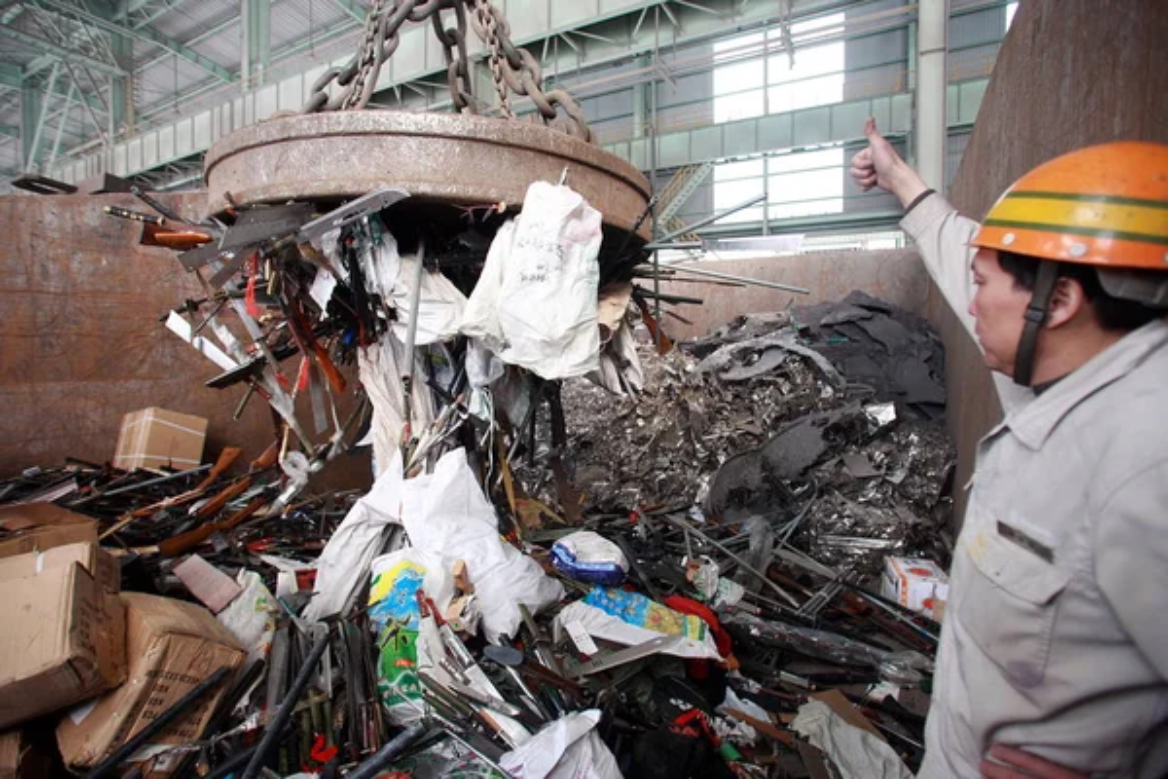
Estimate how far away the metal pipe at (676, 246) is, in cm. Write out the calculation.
Endpoints: (645, 245), (702, 245)
Actual span ≈ 26.6 cm
Span in pixels = 702 - 645 = 57 px
Focal length ≈ 600 px
Depth = focal length × actual span / span in pixels = 600 × 26.6 / 57 = 280.0 cm
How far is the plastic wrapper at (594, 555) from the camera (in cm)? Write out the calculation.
Endpoints: (550, 552), (628, 563)
Actual span ≈ 39.2 cm
Span in pixels = √((628 - 550)² + (563 - 552)²) = 79 px
Depth = focal length × actual span / span in pixels = 600 × 39.2 / 79 = 297.7 cm
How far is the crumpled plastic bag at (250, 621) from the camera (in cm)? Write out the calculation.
Endpoints: (247, 570), (248, 661)
Actual span ≈ 38.9 cm
Span in pixels = √((248 - 247)² + (661 - 570)²) = 91 px
Depth = focal length × actual span / span in pixels = 600 × 38.9 / 91 = 256.5 cm
